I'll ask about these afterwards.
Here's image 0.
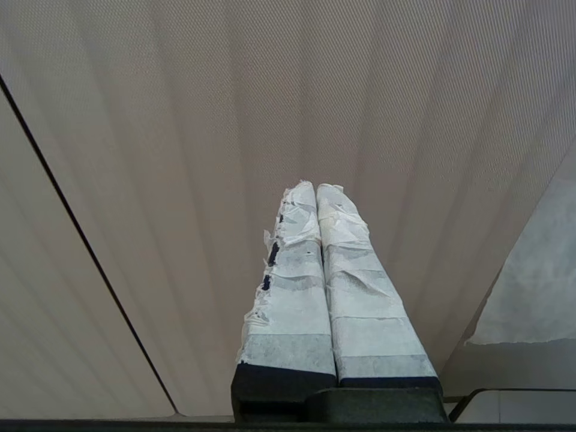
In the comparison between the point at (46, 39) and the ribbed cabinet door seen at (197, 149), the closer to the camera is the point at (46, 39).
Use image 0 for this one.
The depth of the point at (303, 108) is 10.6 in.
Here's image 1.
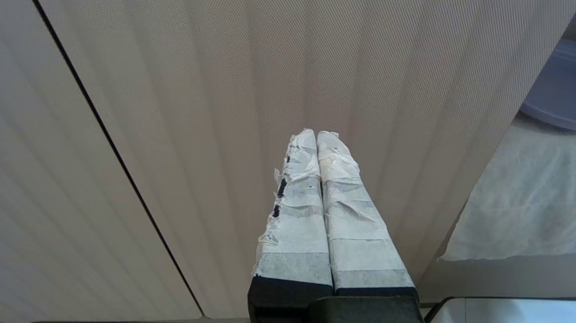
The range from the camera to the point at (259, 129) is 12.2 in.
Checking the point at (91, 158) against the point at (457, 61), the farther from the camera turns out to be the point at (91, 158).
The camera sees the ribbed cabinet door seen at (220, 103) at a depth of 11.4 in.
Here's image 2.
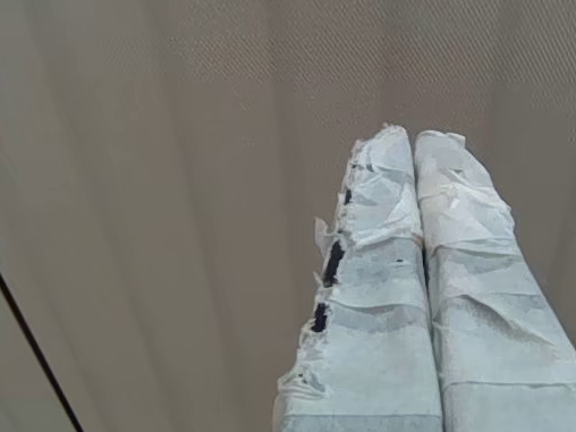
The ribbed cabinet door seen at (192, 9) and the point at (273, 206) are 4.0 in apart.
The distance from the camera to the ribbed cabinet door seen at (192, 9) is 10.8 in.
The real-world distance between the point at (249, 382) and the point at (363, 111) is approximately 8.1 in.
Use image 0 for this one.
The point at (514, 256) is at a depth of 16.3 in.
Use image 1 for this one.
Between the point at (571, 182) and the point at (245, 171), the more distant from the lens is the point at (571, 182).
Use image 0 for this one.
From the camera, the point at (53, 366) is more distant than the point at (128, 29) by 10.8 in.
